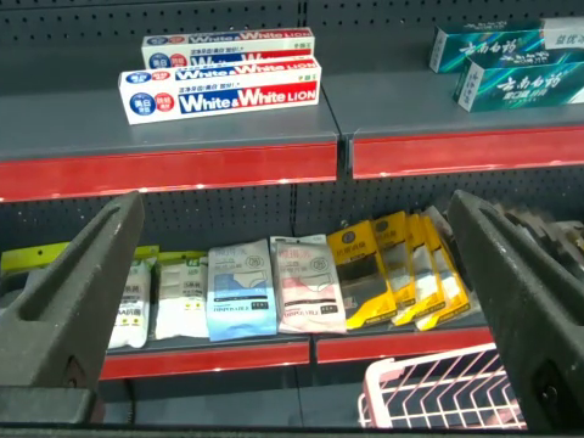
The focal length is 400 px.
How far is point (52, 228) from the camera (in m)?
0.81
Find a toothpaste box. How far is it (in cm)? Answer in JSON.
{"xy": [219, 48], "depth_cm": 47.9}
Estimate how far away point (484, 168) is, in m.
0.41
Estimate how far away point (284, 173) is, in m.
0.40
